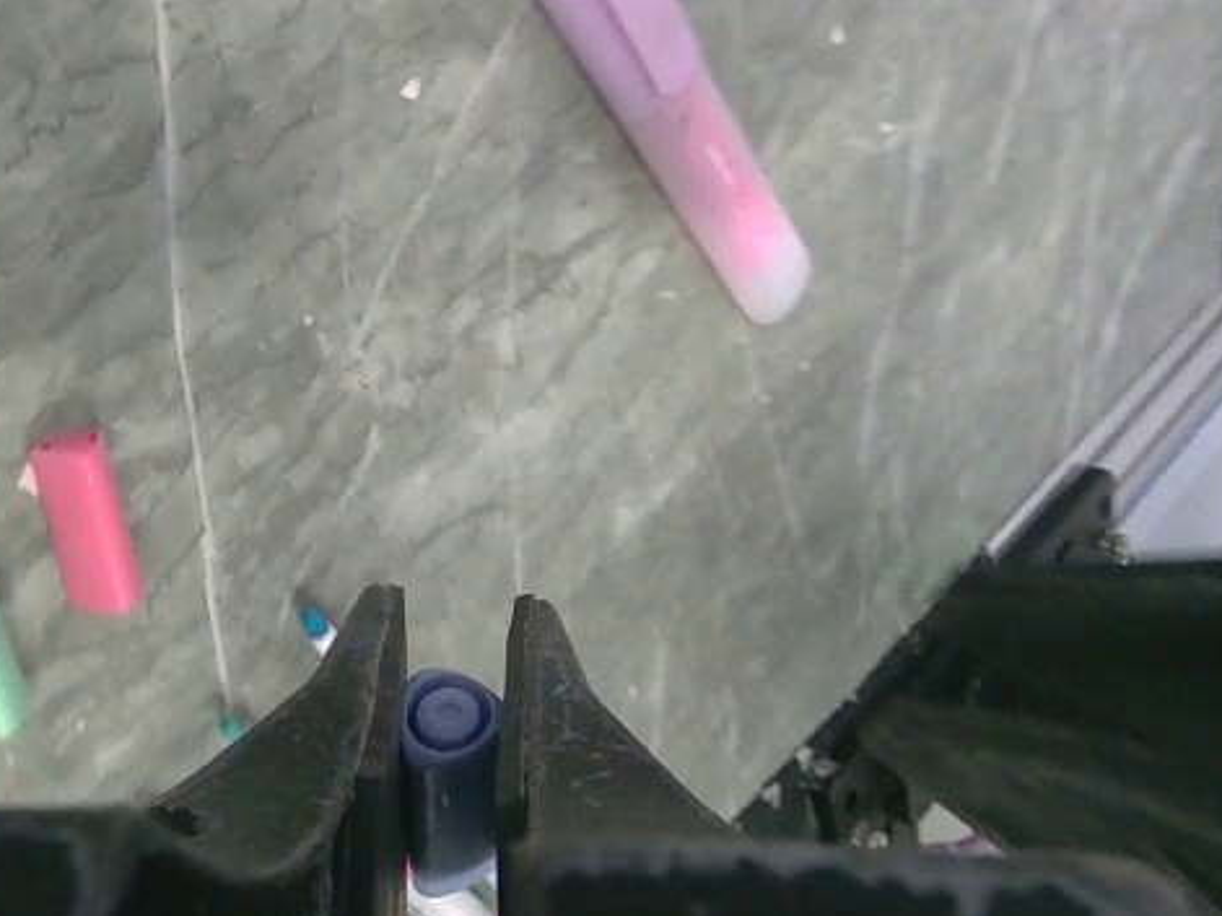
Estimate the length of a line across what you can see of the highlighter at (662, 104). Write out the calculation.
Real span ≈ 2.2 cm
Edge pixels: (625, 129), (710, 73)
Apparent span = √((710 - 625)² + (129 - 73)²) = 102 px
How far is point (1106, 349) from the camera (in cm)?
45.0
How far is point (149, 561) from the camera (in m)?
0.204
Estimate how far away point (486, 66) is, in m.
0.222
